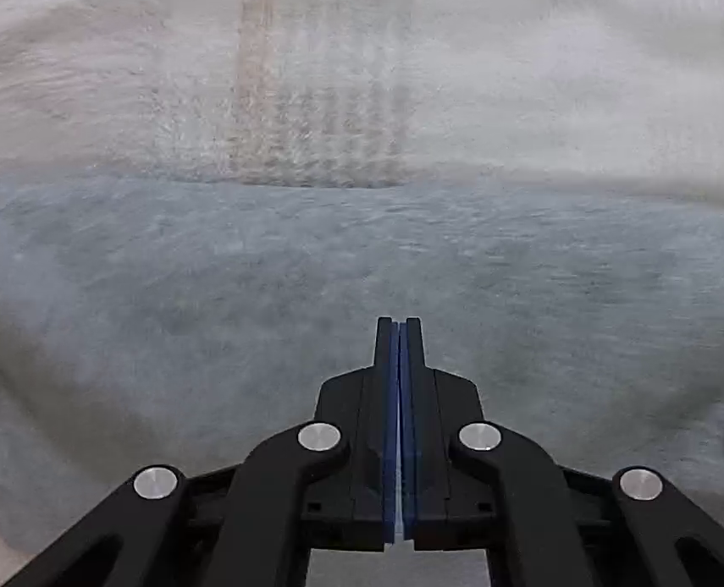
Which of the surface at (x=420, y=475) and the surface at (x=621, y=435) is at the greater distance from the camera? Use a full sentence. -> In this photo, of the surface at (x=420, y=475) and the surface at (x=621, y=435), the more distant one is the surface at (x=621, y=435).
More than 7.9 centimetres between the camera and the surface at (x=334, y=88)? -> yes
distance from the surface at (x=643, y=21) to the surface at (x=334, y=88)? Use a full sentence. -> Taking depth into account, the surface at (x=643, y=21) and the surface at (x=334, y=88) are 13.9 centimetres apart.
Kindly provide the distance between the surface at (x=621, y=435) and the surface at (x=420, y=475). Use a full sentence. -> The actual distance between the surface at (x=621, y=435) and the surface at (x=420, y=475) is close to 14.9 centimetres.
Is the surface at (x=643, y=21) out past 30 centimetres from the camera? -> no
